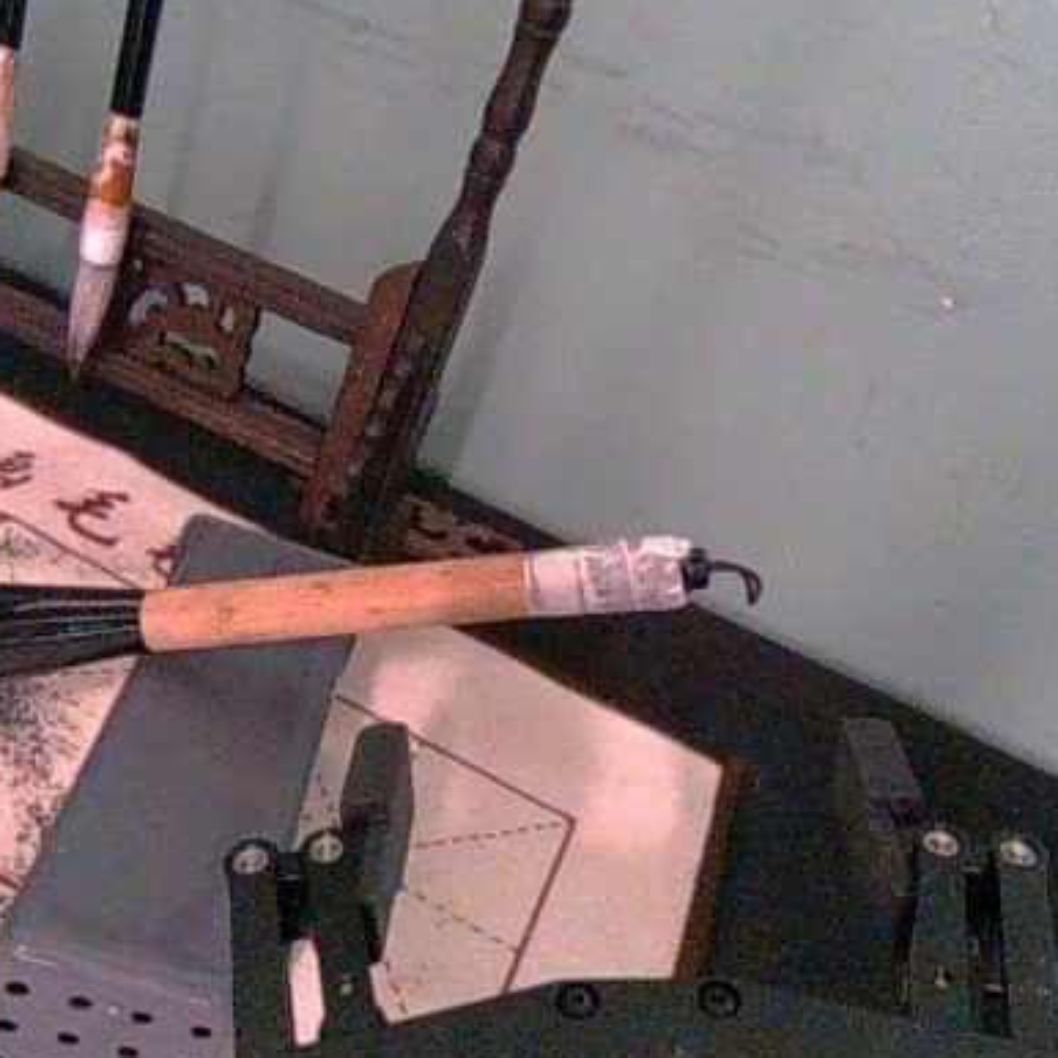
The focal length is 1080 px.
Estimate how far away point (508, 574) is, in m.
0.214
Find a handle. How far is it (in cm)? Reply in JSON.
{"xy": [623, 576], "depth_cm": 21.3}
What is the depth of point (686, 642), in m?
0.421
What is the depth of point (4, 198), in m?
0.468
